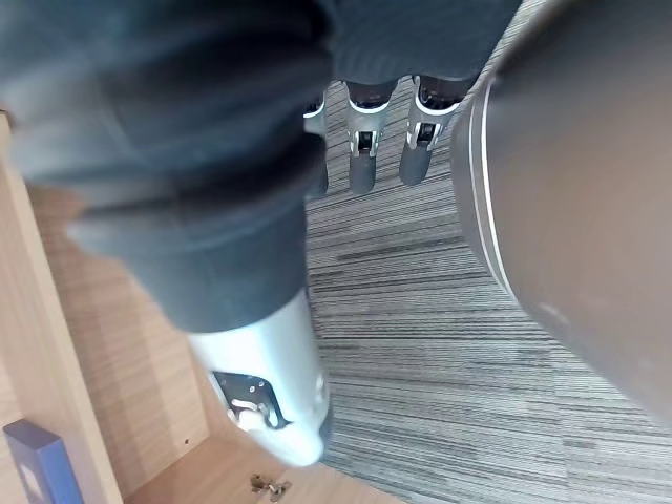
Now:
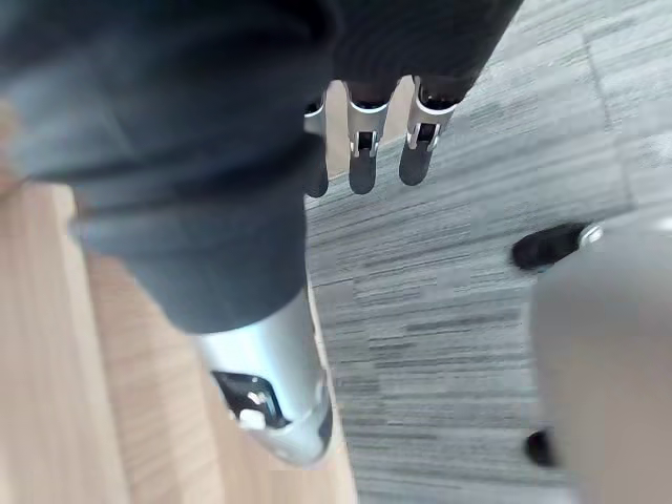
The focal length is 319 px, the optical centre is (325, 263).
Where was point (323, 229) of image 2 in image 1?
hidden
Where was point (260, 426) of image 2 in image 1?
on the gripper
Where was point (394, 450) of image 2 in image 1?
[328, 358]
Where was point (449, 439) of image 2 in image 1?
[368, 348]
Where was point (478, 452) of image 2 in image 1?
[389, 357]
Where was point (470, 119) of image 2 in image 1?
hidden
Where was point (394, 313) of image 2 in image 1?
[326, 244]
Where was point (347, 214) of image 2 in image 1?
hidden
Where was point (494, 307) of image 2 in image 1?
[403, 237]
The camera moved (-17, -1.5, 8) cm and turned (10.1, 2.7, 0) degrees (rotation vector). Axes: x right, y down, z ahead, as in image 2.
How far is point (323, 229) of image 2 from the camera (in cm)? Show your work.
Match in image 1: hidden, so can't triangulate
Estimated depth ≈ 71.3 cm
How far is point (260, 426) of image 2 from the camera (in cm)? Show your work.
Match in image 1: it moves with the camera, so can't triangulate
Estimated depth ≈ 7.5 cm
